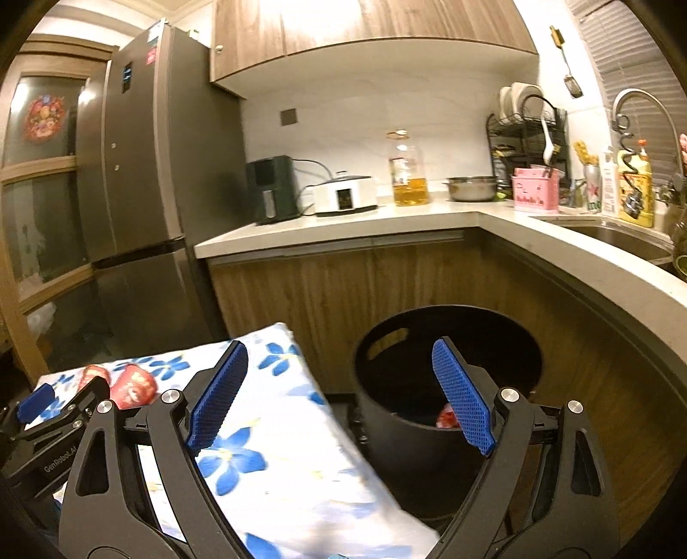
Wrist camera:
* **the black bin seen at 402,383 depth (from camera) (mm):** 378
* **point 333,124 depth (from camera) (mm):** 1184
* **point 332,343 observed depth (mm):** 933
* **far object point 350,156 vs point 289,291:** point 350,156
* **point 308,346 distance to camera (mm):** 951
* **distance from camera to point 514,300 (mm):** 557
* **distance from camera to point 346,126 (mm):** 1180
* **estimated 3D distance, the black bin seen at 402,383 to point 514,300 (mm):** 402
